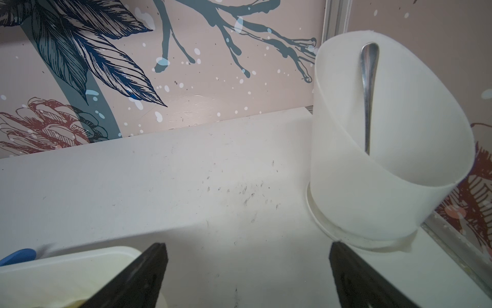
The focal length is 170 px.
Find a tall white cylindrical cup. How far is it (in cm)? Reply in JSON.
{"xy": [373, 186], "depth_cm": 13.4}
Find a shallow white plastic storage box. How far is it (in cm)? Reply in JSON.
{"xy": [67, 260], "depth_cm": 14.9}
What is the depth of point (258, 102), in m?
0.49
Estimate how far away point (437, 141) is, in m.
0.16
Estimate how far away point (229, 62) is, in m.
0.43
